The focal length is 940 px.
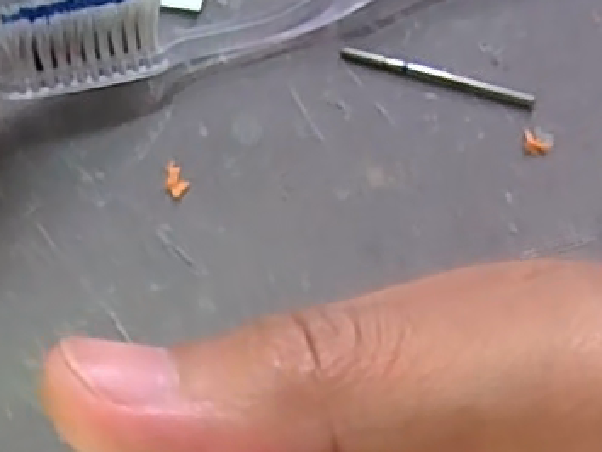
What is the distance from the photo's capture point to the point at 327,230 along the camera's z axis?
0.648ft

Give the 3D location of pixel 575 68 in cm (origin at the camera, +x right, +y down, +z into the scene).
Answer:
(6.3, -3.6, 21.6)

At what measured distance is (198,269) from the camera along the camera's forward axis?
19.2 centimetres

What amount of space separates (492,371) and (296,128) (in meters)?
0.116

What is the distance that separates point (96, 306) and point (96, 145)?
37 mm

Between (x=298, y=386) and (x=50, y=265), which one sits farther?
(x=50, y=265)

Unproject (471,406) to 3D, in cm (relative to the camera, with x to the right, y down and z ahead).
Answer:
(1.7, 1.8, 9.7)

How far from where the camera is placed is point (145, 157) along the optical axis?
20.2 cm

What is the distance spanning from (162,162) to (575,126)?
9.2 cm

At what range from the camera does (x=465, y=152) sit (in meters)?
0.207

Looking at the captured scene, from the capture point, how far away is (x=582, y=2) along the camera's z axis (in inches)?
8.85

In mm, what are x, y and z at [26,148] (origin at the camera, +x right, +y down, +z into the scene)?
(-59, -17, 200)

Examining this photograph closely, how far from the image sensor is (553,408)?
0.096 m

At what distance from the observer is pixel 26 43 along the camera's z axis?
0.609ft

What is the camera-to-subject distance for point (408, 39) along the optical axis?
0.713 ft

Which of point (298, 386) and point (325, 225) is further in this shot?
point (325, 225)

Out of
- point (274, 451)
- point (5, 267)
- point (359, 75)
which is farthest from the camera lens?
point (359, 75)

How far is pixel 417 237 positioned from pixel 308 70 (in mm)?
46

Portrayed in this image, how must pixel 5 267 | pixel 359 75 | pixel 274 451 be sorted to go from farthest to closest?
pixel 359 75 → pixel 5 267 → pixel 274 451

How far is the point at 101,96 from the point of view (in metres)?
0.206

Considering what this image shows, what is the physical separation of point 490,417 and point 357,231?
0.103 meters

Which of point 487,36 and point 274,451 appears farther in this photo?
point 487,36
